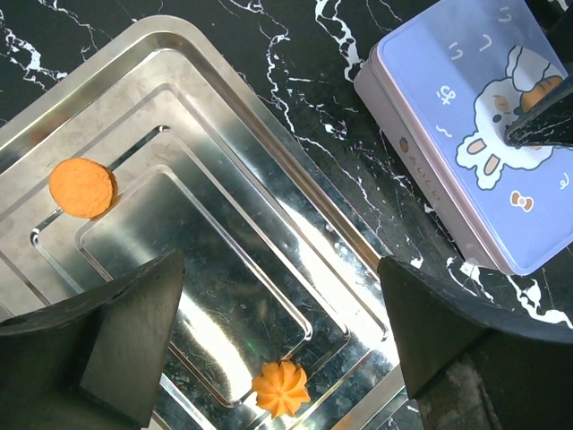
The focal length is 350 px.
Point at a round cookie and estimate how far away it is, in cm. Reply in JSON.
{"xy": [83, 187], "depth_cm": 25.0}
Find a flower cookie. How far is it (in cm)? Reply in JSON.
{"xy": [282, 388], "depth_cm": 25.8}
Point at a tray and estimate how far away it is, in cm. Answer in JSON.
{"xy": [225, 107], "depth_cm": 27.0}
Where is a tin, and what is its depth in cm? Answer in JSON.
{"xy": [448, 161], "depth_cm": 23.4}
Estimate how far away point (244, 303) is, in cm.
26.9
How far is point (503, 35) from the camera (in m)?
0.238
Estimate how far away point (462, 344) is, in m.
0.082
